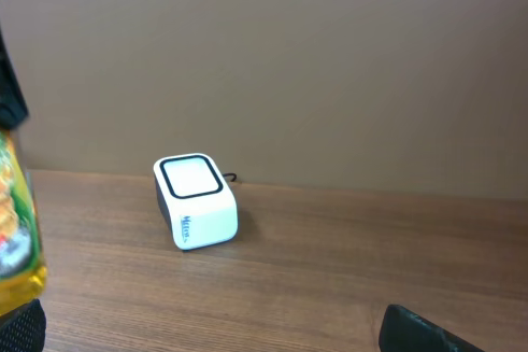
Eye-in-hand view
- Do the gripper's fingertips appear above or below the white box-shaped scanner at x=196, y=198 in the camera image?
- Below
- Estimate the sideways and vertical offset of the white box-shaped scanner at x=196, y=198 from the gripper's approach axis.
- Left 0.9 in, down 4.7 in
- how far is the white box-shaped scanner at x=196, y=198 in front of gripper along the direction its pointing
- 13.0 in
